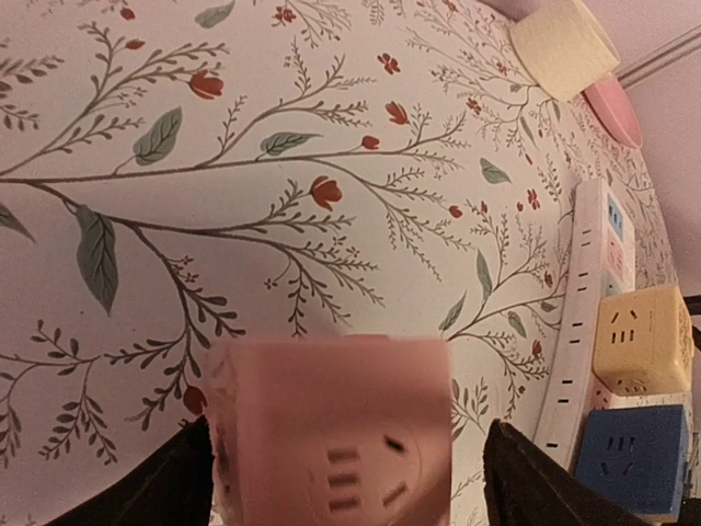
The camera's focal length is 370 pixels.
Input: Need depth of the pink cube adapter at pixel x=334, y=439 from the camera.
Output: 3.0 inches.
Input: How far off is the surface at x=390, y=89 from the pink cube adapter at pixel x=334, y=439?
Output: 7.5 inches.
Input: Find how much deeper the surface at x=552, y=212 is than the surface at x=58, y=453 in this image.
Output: 6.9 inches.
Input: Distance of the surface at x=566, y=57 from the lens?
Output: 11.0 inches.
